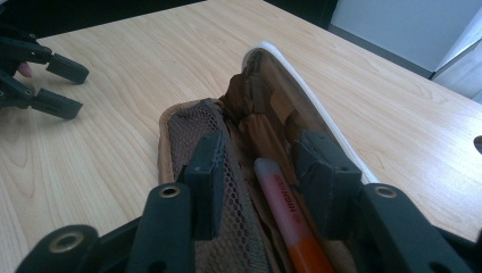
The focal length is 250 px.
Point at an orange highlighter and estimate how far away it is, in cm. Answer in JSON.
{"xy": [308, 257], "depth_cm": 16.9}
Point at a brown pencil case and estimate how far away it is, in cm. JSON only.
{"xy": [256, 130], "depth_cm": 25.0}
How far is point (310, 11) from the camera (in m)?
1.312
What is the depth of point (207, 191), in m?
0.074
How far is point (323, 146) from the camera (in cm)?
8.8
